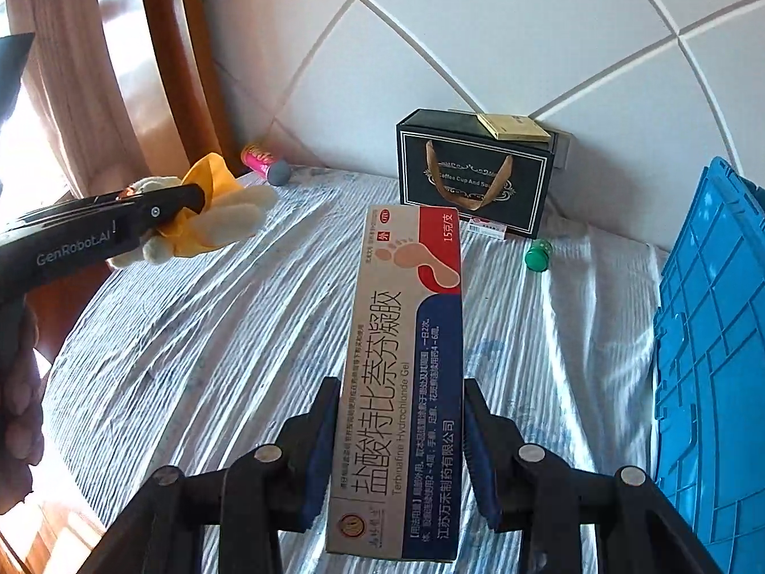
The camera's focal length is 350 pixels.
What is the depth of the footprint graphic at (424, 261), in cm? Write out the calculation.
True size ≈ 3.0 cm
Edge pixels: (387, 245), (458, 277)
Apparent size = √((458 - 387)² + (277 - 245)²) = 78 px
Depth = focal length × true size / apparent size = 350 × 3.0 / 78 = 13.5 cm
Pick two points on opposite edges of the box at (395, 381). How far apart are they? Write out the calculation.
True size ≈ 3.8 cm
Edge pixels: (344, 377), (461, 387)
Apparent size = √((461 - 344)² + (387 - 377)²) = 117 px
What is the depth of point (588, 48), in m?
0.420
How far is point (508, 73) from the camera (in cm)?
52.6
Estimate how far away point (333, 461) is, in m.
0.096
